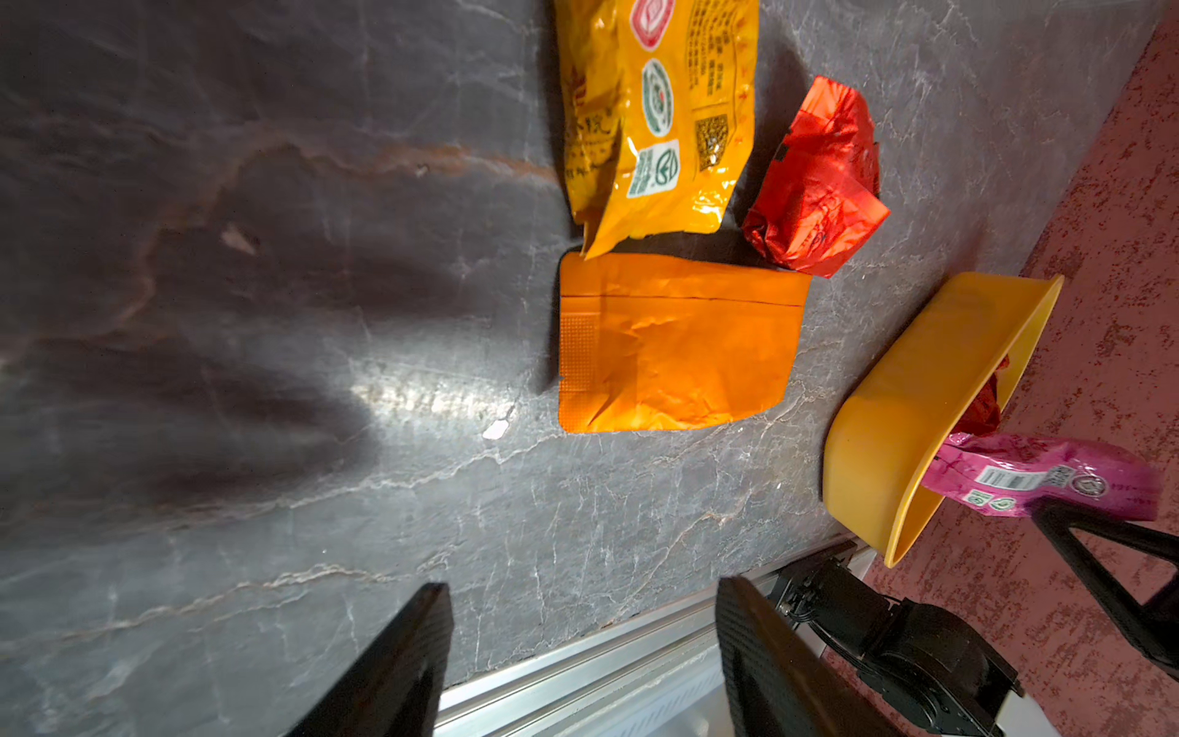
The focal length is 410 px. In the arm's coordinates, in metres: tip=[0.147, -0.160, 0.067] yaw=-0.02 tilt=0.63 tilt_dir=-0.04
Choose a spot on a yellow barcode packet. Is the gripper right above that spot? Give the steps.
Yellow barcode packet: at (657, 59)
Where the gripper would land: (480, 457)
Offset right in the image ≈ 0.046 m
Offset up in the image ≈ 0.103 m
Image right, in the arm's axes = (cos(yaw), sin(yaw)) = (cos(-0.02), sin(-0.02)) = (1.000, -0.020)
Image up, in the arm's axes = (-sin(yaw), cos(yaw)) = (0.020, 1.000)
Move = offset right * image right + offset up * image up = 0.046 * (1.000, -0.020) + 0.103 * (0.020, 1.000) = (0.048, 0.102) m
New position = tip + move = (0.147, -0.160) + (0.048, 0.102) = (0.195, -0.058) m
Distance to move = sqrt(0.048^2 + 0.102^2) = 0.113 m
Lined up (within 0.02 m)? 0.113 >= 0.02, so no
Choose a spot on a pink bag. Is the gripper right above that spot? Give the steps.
Pink bag: at (996, 471)
Where the gripper would land: (480, 457)
Offset right in the image ≈ 0.309 m
Offset up in the image ≈ -0.099 m
Image right, in the arm's axes = (cos(yaw), sin(yaw)) = (cos(-0.02), sin(-0.02)) = (1.000, -0.020)
Image up, in the arm's axes = (-sin(yaw), cos(yaw)) = (0.020, 1.000)
Move = offset right * image right + offset up * image up = 0.309 * (1.000, -0.020) + (-0.099) * (0.020, 1.000) = (0.307, -0.105) m
New position = tip + move = (0.147, -0.160) + (0.307, -0.105) = (0.454, -0.265) m
Distance to move = sqrt(0.307^2 + (-0.105)^2) = 0.324 m
Lined up (within 0.02 m)? 0.324 >= 0.02, so no
